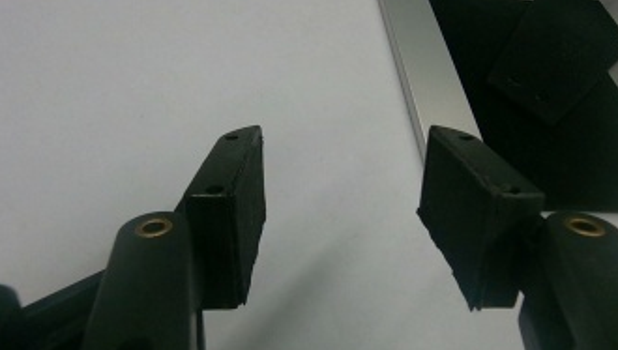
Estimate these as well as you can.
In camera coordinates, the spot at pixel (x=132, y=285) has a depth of 0.062 m.
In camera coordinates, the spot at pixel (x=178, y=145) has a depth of 0.162 m.
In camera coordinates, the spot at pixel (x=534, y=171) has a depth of 0.185 m.
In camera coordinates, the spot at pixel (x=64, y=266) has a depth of 0.129 m.
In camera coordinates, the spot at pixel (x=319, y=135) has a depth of 0.177 m.
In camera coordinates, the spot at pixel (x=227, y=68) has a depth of 0.192 m.
